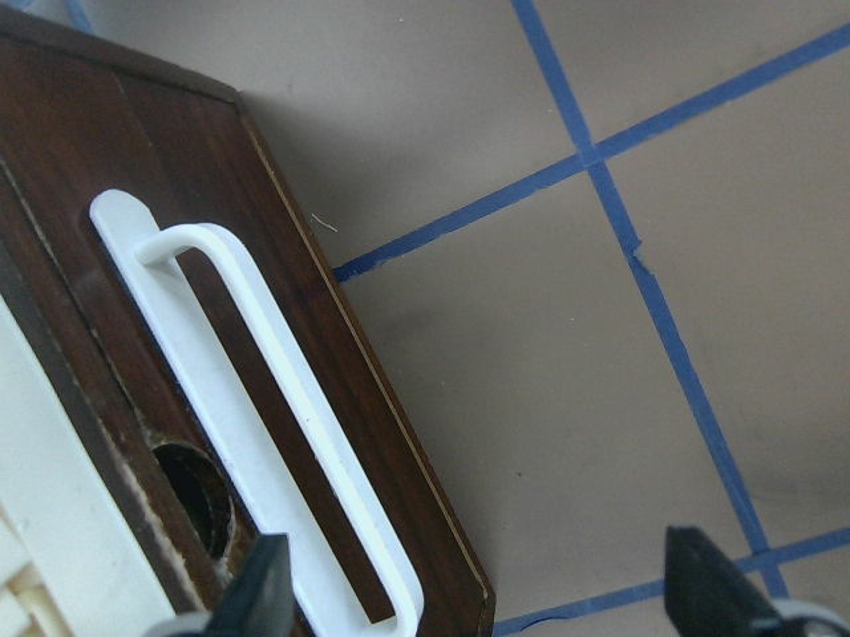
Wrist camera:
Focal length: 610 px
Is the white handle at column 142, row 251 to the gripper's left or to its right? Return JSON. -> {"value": "left"}
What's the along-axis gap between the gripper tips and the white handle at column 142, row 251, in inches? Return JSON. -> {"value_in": 2.1}
